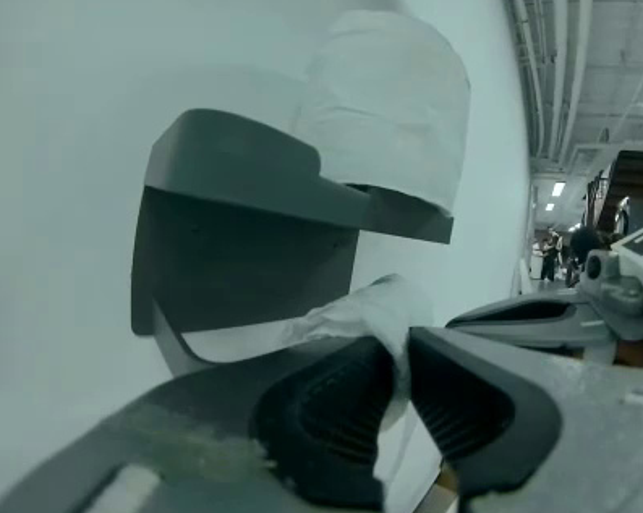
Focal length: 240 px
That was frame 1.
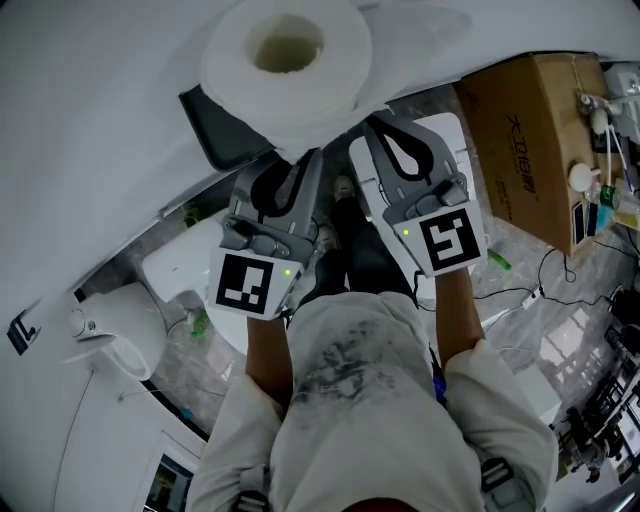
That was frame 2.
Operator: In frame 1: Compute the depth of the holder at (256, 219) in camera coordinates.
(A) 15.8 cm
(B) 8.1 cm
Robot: A
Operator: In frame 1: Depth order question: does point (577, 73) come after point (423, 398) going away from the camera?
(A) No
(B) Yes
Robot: B
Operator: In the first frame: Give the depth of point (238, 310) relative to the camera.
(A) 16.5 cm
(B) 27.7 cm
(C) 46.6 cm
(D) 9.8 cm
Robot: A
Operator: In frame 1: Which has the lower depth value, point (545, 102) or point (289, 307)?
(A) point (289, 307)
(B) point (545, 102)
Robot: A
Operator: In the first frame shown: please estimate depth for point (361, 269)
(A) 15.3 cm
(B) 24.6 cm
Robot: B
